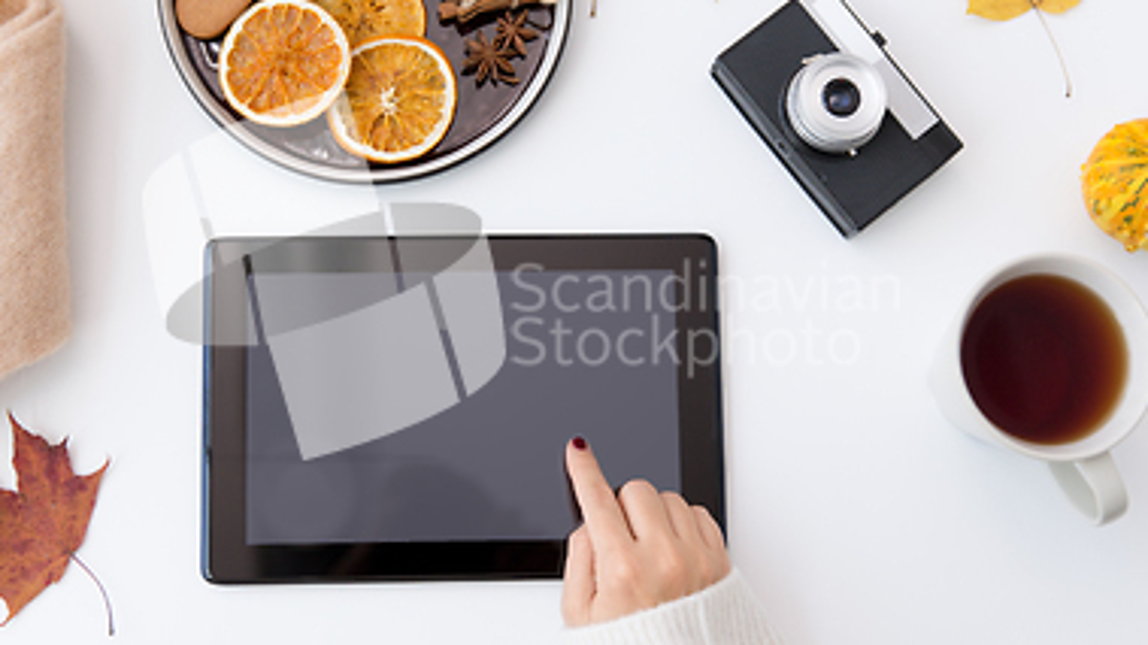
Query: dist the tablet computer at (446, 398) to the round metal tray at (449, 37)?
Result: 17.6 centimeters
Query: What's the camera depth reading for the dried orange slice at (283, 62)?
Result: 50.9 centimeters
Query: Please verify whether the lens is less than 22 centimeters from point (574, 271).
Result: No
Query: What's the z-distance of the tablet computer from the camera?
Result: 52.8 centimeters
